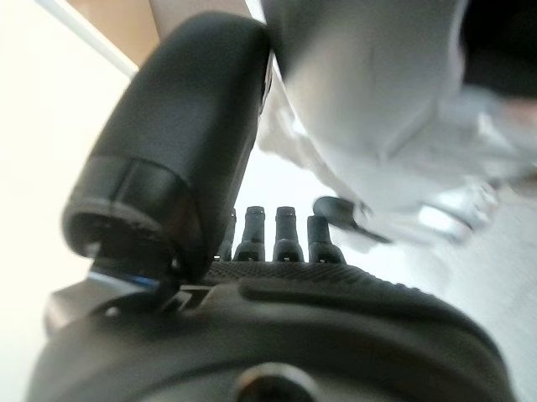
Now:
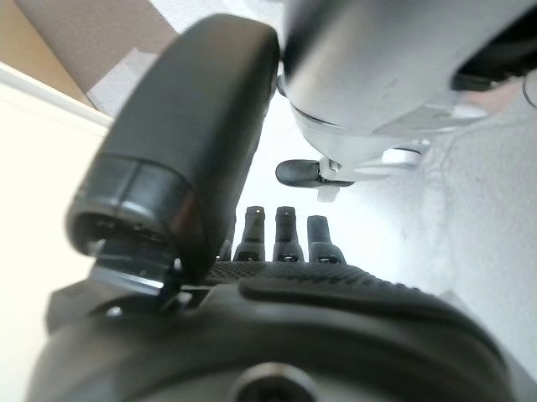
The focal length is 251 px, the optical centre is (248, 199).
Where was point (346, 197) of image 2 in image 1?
[395, 259]
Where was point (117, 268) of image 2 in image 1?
moved
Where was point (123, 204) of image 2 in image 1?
moved
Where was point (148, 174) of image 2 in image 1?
moved
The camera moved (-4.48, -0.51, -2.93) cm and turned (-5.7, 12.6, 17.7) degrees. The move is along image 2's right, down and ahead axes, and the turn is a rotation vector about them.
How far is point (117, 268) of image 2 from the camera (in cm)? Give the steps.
In image 1: it moved, so can't triangulate
Estimated depth ≈ 5.7 cm
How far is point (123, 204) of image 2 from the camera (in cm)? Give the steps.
In image 1: it moved, so can't triangulate
Estimated depth ≈ 4.8 cm
